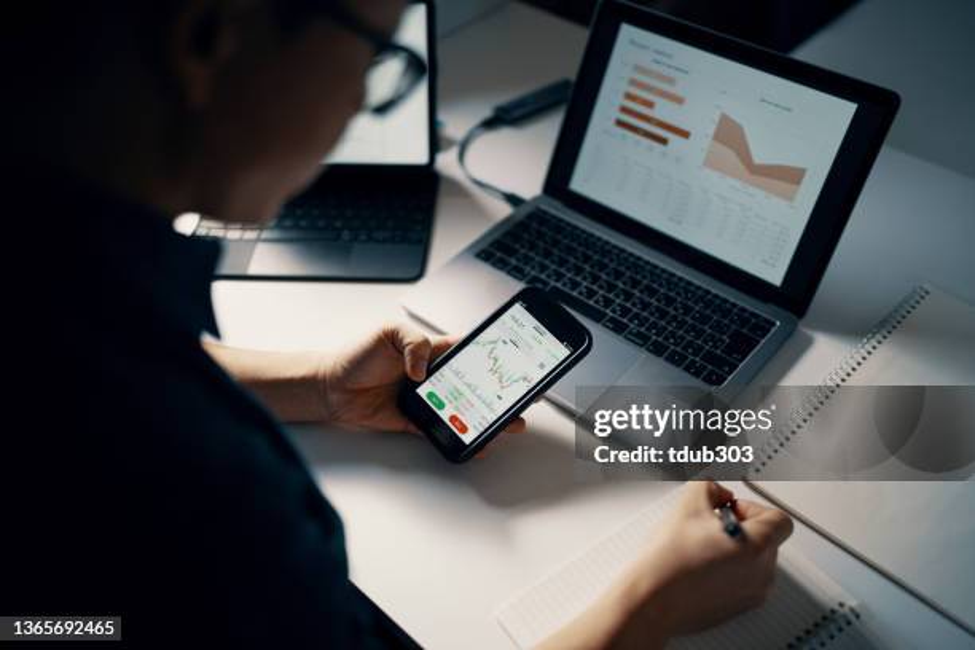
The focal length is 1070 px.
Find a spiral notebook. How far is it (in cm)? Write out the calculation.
Position in the image: (891, 509)
Opposite edges: (891, 311), (894, 582)
Span in pixels = √((894 - 891)² + (582 - 311)²) = 271 px
True span ≈ 20.2 cm
Distance from the camera = focal length × true span / span in pixels = 1070 × 20.2 / 271 = 79.8 cm
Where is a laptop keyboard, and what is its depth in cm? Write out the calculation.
Position in the image: (630, 297)
Opposite edges: (502, 233), (751, 351)
Span in pixels = √((751 - 502)² + (351 - 233)²) = 276 px
True span ≈ 23.8 cm
Distance from the camera = focal length × true span / span in pixels = 1070 × 23.8 / 276 = 92.3 cm
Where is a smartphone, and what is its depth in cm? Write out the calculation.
Position in the image: (494, 373)
Opposite edges: (424, 432), (569, 313)
Span in pixels = √((569 - 424)² + (432 - 313)²) = 188 px
True span ≈ 14.8 cm
Distance from the camera = focal length × true span / span in pixels = 1070 × 14.8 / 188 = 84.2 cm
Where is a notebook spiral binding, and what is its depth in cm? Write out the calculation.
Position in the image: (838, 378)
Opposite edges: (749, 470), (924, 285)
Span in pixels = √((924 - 749)² + (470 - 285)²) = 255 px
True span ≈ 20.9 cm
Distance from the camera = focal length × true span / span in pixels = 1070 × 20.9 / 255 = 87.7 cm
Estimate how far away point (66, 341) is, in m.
0.560
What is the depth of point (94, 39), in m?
0.532
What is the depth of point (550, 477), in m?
0.826
